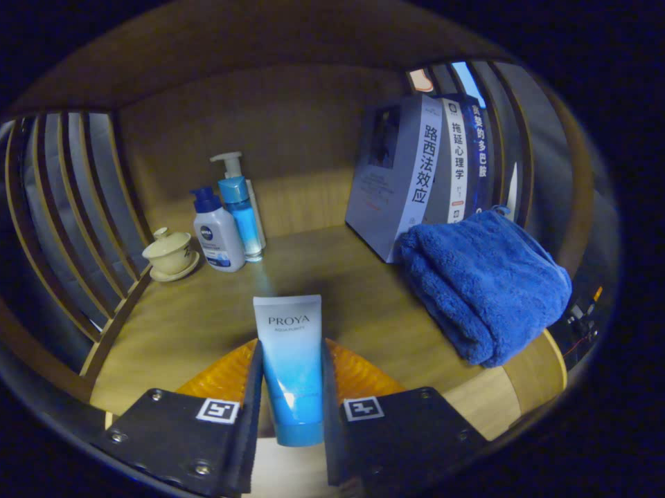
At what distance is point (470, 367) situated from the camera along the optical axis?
0.460 ft

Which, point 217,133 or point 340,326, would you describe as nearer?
point 340,326

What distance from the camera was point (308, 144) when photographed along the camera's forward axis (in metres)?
0.329

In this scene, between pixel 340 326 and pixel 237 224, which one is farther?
pixel 237 224

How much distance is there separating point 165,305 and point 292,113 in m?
0.375

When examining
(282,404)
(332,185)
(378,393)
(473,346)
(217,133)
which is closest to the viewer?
(378,393)

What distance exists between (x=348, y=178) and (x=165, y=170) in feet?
1.015

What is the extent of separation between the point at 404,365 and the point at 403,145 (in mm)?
265

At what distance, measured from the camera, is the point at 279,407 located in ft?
0.318

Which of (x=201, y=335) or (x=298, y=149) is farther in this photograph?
(x=298, y=149)

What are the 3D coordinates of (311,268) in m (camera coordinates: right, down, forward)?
(-0.027, 0.029, 0.294)

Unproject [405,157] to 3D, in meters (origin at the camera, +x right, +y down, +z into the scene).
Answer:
(0.090, -0.124, 0.240)

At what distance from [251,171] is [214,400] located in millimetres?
347

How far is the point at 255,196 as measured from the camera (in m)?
0.345

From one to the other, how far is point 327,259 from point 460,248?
0.587 feet

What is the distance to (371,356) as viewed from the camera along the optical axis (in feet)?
0.553

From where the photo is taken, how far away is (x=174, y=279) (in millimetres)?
266

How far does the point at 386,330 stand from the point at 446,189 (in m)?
0.211

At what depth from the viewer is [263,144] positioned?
30.8cm

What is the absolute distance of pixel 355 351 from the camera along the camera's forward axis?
0.175 meters

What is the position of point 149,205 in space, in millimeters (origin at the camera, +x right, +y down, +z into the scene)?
(-308, -92, 289)

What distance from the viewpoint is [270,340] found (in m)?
0.117

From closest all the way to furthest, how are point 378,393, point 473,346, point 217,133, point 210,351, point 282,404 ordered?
point 378,393 < point 282,404 < point 473,346 < point 210,351 < point 217,133
